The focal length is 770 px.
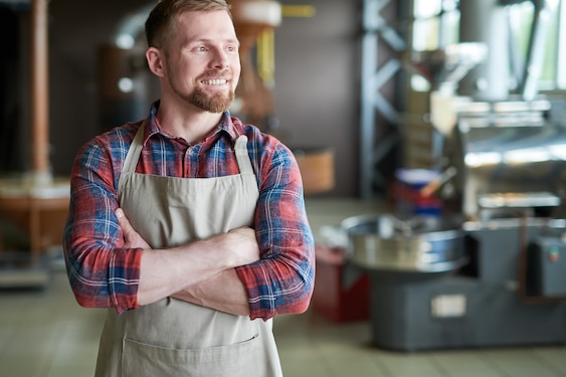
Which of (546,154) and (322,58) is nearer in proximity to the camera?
(546,154)

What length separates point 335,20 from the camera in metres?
9.98

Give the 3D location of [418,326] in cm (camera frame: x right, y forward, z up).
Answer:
(74, 419, -75)

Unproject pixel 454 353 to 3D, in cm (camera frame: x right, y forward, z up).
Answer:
(94, 420, -90)

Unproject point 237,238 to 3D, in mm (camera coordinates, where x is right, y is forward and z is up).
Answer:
(-94, 1596, -105)

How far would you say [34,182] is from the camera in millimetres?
6285

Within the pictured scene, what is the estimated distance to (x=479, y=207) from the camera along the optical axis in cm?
425

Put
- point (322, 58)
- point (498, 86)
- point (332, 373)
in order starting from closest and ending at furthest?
point (332, 373) < point (498, 86) < point (322, 58)

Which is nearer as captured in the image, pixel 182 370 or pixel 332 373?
pixel 182 370

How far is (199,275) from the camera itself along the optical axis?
5.12 ft

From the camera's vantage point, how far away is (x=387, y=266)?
410cm

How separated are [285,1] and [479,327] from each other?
6.56 m

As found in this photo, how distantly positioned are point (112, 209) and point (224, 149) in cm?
27

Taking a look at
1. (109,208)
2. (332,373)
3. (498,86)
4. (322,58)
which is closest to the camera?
(109,208)

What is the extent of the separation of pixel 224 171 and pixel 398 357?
2.76 meters

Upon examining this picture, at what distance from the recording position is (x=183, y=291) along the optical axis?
1.60 metres

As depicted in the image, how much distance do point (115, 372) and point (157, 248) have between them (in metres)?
0.29

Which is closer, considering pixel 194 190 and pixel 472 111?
pixel 194 190

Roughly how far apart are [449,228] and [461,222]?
0.34 feet

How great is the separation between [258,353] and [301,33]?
8.58 metres

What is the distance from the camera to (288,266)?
5.22 ft

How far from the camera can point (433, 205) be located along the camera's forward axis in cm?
787

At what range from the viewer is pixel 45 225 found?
6.12 metres
